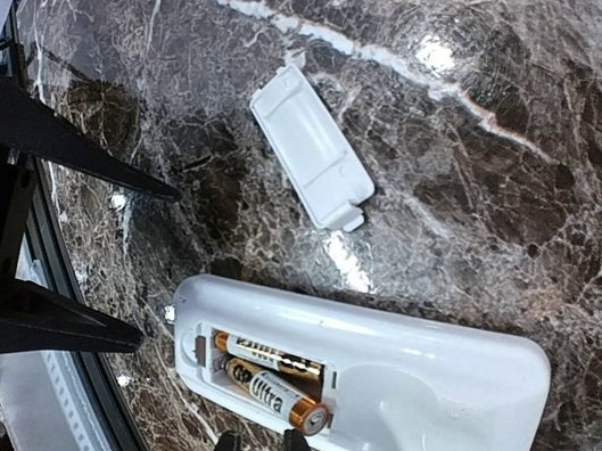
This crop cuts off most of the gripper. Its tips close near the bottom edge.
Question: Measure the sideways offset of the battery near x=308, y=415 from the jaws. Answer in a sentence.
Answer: I need to move sideways to line up with the battery near x=308, y=415, and the move is 1.3 centimetres right.

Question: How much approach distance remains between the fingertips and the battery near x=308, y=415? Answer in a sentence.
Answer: The remaining forward travel before the fingers are even with the battery near x=308, y=415 is 0.8 centimetres.

